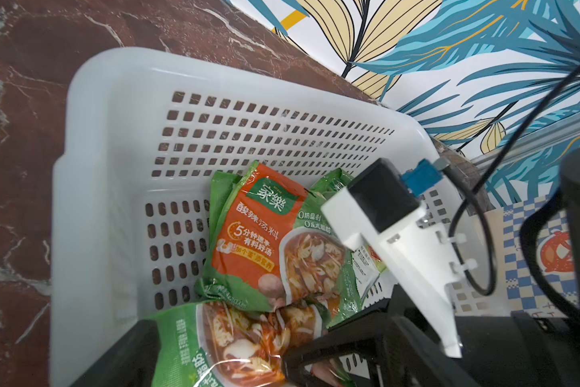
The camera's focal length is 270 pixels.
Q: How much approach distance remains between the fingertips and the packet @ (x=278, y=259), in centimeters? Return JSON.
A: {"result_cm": 10}
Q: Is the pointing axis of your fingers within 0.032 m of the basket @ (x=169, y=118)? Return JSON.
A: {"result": false}
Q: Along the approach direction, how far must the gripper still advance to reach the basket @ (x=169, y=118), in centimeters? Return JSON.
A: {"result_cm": 11}
